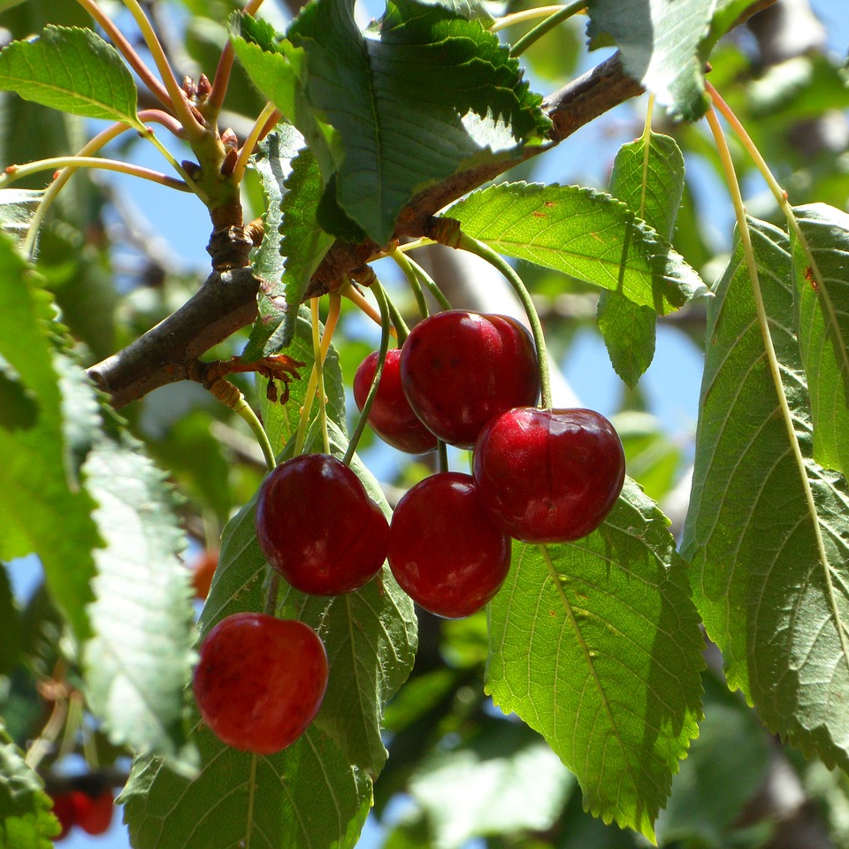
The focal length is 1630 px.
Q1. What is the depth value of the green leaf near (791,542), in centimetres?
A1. The green leaf near (791,542) sits about 26.5 cm away.

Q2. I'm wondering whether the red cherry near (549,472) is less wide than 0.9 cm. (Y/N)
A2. N.

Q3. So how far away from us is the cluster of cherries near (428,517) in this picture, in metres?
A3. It's roughly 0.245 m from the lens.

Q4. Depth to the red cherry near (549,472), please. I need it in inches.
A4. About 9.3 in.

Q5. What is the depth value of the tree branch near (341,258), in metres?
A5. Close to 0.252 m.

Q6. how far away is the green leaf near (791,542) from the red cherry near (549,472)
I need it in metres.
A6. Looks like 0.051 m.

